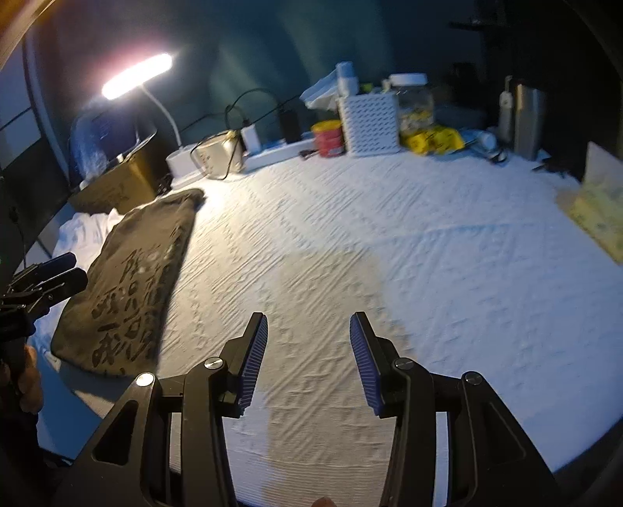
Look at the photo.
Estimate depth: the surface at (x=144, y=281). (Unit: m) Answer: 0.266 m
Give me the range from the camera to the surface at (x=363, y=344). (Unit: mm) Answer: 92 mm
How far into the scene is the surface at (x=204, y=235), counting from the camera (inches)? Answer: 12.7 in
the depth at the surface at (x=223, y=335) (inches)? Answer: 7.9 in
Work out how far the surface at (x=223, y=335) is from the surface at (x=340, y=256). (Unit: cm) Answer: 13.5 cm
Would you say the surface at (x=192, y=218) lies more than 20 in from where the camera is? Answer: No
